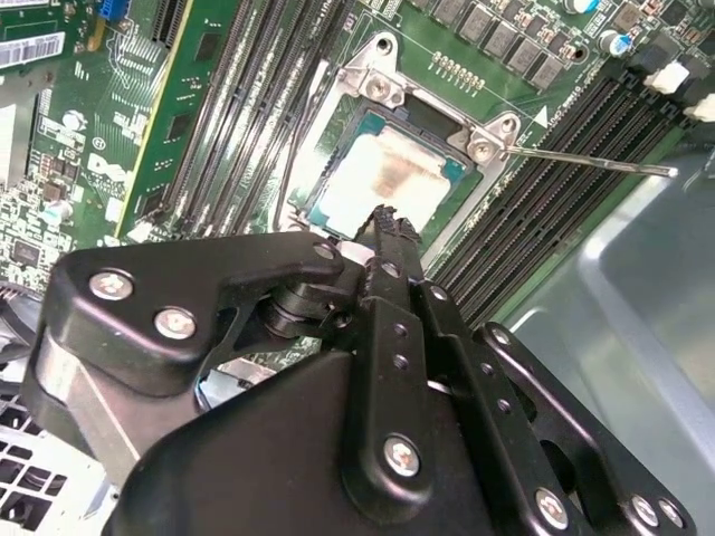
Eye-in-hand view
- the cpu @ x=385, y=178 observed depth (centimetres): 18
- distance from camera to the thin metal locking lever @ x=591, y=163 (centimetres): 13
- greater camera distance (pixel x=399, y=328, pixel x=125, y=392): pixel x=399, y=328
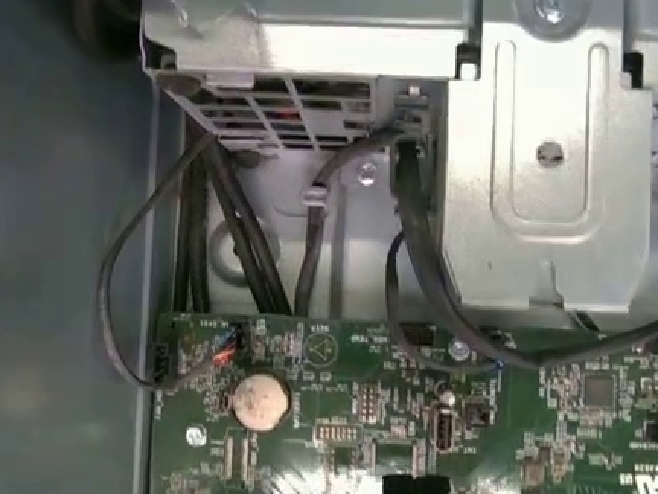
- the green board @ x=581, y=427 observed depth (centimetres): 21
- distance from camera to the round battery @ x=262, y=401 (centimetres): 21
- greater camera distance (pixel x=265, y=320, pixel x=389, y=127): pixel x=265, y=320
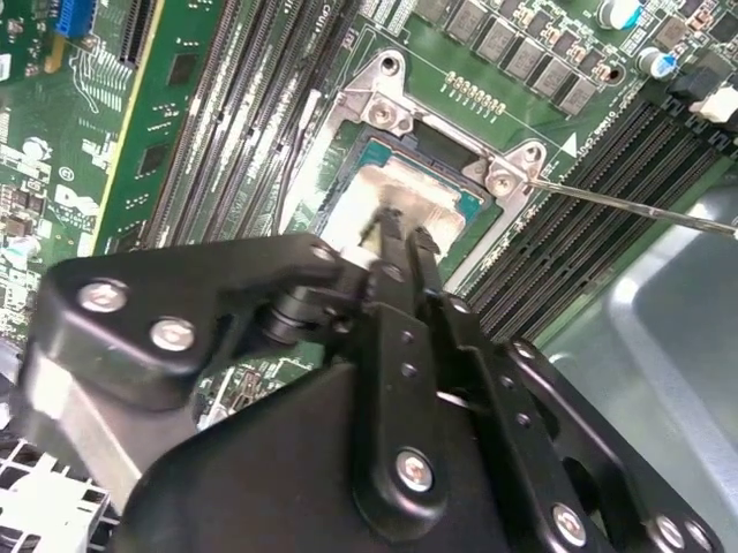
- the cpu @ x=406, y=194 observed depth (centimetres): 16
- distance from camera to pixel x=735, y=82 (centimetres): 14
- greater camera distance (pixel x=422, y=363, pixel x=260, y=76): pixel x=260, y=76
